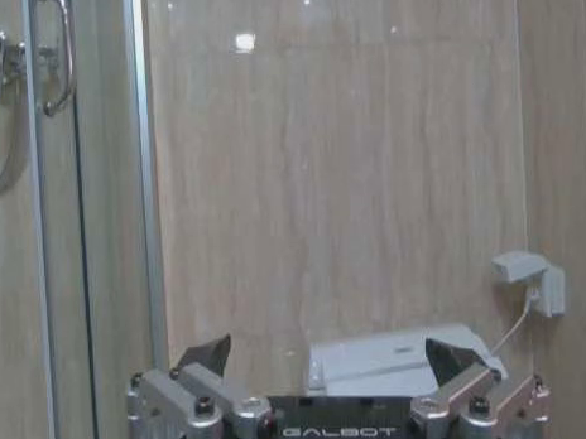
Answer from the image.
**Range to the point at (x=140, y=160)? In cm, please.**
109.5 centimetres.

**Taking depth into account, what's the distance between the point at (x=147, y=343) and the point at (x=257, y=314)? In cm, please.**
29.3 centimetres.

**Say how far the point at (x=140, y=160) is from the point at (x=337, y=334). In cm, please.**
64.4 centimetres.

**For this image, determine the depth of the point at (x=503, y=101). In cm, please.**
119.6 centimetres.

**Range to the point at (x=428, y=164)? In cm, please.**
118.9 centimetres.

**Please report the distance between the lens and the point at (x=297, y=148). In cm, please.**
115.8 centimetres.

